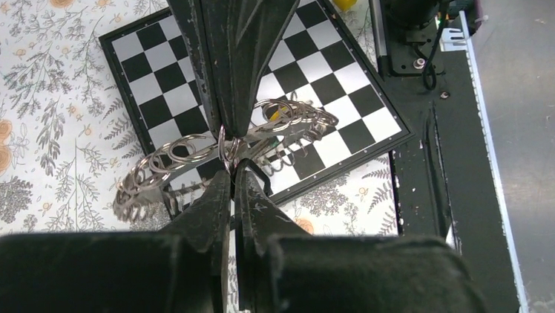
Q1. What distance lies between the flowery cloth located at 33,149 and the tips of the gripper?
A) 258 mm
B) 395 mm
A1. B

